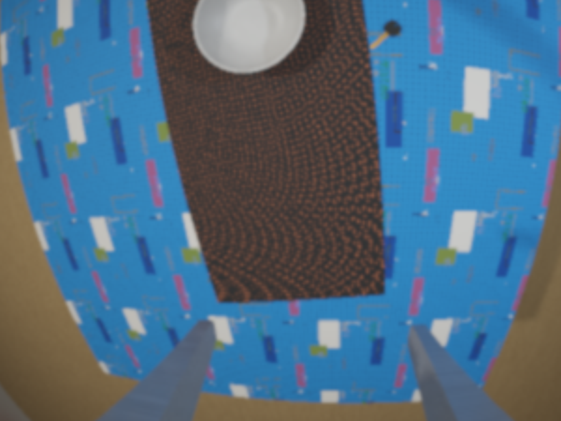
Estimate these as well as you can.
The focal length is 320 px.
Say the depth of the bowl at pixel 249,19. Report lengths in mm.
385 millimetres.
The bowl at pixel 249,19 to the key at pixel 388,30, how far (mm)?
182 millimetres.
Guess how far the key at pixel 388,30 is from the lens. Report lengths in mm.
362 millimetres.
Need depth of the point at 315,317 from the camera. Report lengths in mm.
552 millimetres.
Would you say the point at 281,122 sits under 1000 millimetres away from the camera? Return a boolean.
True
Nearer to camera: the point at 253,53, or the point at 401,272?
The point at 253,53.
